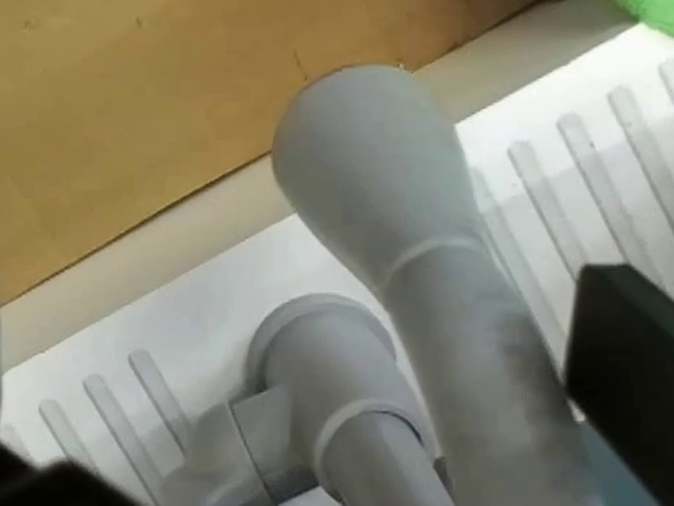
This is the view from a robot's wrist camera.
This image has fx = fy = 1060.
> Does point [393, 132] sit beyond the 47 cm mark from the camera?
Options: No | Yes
No
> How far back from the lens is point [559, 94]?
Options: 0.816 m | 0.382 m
0.382 m
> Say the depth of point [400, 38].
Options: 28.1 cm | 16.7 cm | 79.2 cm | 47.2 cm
47.2 cm
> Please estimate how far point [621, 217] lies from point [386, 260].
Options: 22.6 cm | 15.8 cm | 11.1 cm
22.6 cm
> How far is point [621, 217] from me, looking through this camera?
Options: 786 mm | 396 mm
396 mm
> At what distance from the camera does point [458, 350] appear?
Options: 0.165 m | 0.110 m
0.165 m
